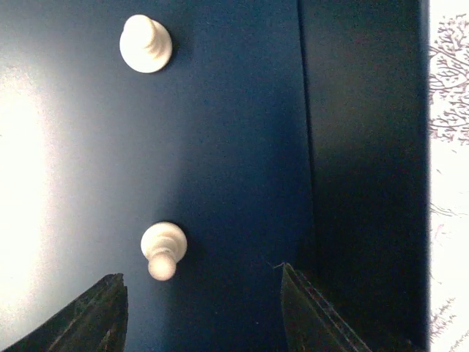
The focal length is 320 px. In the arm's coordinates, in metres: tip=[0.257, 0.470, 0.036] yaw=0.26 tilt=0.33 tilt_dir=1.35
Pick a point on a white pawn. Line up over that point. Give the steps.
White pawn: at (144, 39)
Going straight down, the gripper lands at: (203, 262)
Gap right in the image ≈ -0.016 m
Gap up in the image ≈ 0.072 m
Image right, in the arm's axes = (cos(yaw), sin(yaw)) = (cos(0.26), sin(0.26)) = (0.966, 0.257)
Image up, in the arm's axes = (-sin(yaw), cos(yaw)) = (-0.257, 0.966)
Move = gap right * image right + gap up * image up = -0.016 * (0.966, 0.257) + 0.072 * (-0.257, 0.966) = (-0.034, 0.065) m
New position = tip + move = (0.257, 0.470) + (-0.034, 0.065) = (0.223, 0.535) m
Distance to move = sqrt((-0.034)^2 + 0.065^2) = 0.073 m
Lined up to begin with (within 0.02 m)? 0.073 >= 0.02, so no
